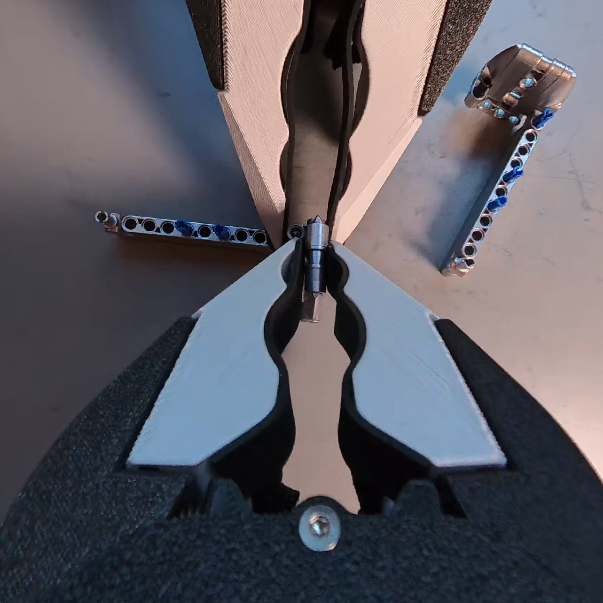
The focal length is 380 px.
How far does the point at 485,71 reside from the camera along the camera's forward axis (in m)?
0.167

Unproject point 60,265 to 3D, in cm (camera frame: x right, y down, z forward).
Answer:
(-11.1, -1.8, 18.2)

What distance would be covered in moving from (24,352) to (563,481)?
0.674 feet

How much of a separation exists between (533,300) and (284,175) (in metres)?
0.138

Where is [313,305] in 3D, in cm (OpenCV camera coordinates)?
(0.5, 0.1, 14.4)

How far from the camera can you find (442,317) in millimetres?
183

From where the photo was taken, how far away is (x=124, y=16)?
18.8 cm

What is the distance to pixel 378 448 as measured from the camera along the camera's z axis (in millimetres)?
69

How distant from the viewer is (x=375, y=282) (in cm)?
11.0

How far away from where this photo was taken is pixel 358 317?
0.097 meters

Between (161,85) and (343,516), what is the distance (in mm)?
205

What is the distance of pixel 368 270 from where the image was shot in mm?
116

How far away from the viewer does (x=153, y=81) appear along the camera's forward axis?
187 mm

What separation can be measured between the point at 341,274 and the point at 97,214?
0.117m

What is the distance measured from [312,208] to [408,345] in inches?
4.48

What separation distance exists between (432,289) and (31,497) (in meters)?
0.166

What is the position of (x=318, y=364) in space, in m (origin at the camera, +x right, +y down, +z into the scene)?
(0.009, 0.029, 0.181)

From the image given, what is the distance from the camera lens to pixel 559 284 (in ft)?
0.604
